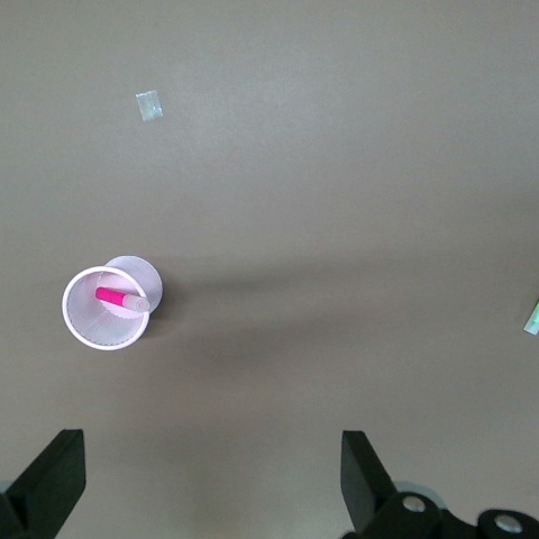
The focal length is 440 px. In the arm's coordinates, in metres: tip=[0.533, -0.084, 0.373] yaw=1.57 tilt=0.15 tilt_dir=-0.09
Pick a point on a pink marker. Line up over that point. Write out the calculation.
Pink marker: at (130, 302)
Spot straight below the gripper: (238, 252)
Offset right in the picture ≈ -0.107 m
Offset up in the picture ≈ -0.032 m
Picture right, in the arm's axes = (cos(yaw), sin(yaw)) = (cos(1.57), sin(1.57)) = (0.001, 1.000)
Picture up, in the arm's axes = (-sin(yaw), cos(yaw)) = (-1.000, 0.001)
Move = offset right · picture right + offset up · picture up = -0.107 · (0.001, 1.000) + (-0.032) · (-1.000, 0.001) = (0.032, -0.107) m
Target = tip + move = (0.533, -0.084) + (0.032, -0.107) = (0.565, -0.191) m
Distance to move = √(0.032² + (-0.107)²) = 0.112 m
Already lined up (within 0.02 m)? 0.112 ≥ 0.02, so no
